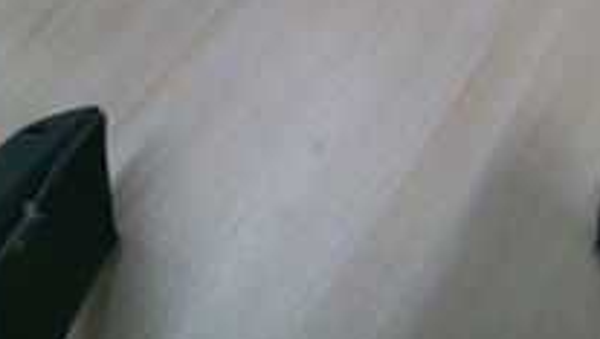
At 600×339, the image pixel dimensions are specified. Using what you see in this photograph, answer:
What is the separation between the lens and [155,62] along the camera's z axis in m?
0.132

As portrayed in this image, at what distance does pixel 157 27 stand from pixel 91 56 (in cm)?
1.5

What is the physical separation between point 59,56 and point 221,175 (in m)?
0.044

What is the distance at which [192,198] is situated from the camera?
0.121m

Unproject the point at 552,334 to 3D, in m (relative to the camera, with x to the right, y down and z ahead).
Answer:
(0.044, 0.029, 0.113)

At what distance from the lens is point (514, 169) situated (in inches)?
4.92

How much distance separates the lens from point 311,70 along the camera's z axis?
132mm

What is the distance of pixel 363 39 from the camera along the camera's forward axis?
0.443 ft

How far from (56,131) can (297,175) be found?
0.051 meters

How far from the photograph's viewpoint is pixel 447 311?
0.114m

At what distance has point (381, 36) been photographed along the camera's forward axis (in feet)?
0.444

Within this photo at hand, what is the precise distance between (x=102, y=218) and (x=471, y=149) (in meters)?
0.072

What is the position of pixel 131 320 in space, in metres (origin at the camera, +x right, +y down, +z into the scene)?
(-0.028, 0.025, 0.108)

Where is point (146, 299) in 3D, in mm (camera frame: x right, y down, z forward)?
(-26, 22, 111)

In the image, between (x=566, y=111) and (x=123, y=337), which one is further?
(x=566, y=111)

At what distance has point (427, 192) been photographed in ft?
0.402

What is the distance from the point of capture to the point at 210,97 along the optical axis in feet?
0.423

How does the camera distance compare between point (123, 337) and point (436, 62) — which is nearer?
point (123, 337)

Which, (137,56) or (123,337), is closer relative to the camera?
(123,337)

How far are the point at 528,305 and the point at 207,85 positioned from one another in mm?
75

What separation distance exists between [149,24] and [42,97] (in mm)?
27
